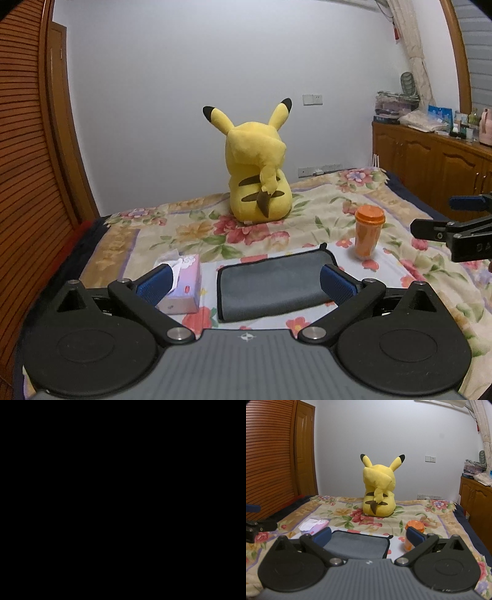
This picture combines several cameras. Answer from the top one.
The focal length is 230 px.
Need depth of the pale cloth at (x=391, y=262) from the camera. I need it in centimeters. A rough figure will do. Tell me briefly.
Close to 52 centimeters.
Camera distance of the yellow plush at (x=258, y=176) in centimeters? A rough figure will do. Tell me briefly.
Estimated at 79 centimeters.
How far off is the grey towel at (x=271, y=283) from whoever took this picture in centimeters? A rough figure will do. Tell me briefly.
Estimated at 51 centimeters.
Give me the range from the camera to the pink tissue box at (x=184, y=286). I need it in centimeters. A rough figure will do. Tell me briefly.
About 46 centimeters from the camera.
